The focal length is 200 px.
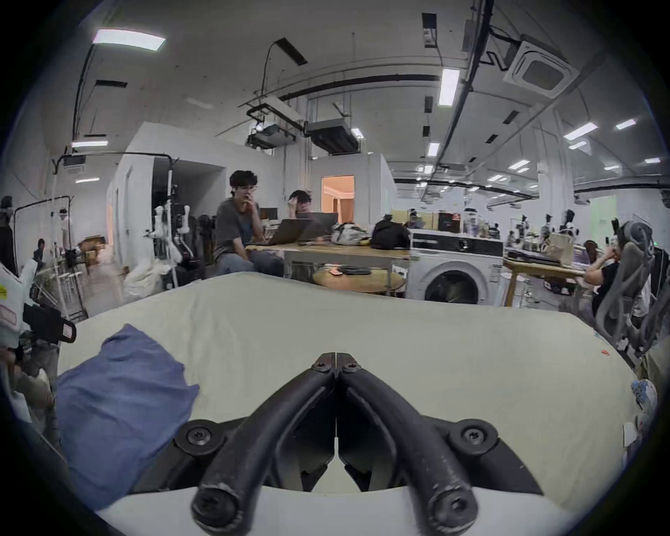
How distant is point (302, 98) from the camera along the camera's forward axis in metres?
4.53

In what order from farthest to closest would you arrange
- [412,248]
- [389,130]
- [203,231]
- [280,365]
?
[389,130], [203,231], [412,248], [280,365]

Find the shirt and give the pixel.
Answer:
[116, 399]

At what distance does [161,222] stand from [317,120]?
546.9 centimetres

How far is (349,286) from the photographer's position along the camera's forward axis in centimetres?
143.3

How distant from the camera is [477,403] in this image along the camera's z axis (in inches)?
10.06

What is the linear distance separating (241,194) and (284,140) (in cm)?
478.5

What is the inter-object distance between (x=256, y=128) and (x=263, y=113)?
486 millimetres

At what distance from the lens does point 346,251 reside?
1067 millimetres

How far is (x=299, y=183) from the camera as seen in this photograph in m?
5.62

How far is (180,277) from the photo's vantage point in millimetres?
2090

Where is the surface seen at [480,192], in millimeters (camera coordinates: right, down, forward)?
(5787, -3028, 6142)

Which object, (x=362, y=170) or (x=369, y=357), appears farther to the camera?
(x=362, y=170)

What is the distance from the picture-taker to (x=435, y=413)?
260 mm

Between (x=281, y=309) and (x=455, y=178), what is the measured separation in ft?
28.57

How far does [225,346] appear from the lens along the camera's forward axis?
437mm

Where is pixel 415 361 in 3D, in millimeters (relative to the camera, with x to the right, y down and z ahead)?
(194, 224, 419)

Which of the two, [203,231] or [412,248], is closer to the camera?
[412,248]
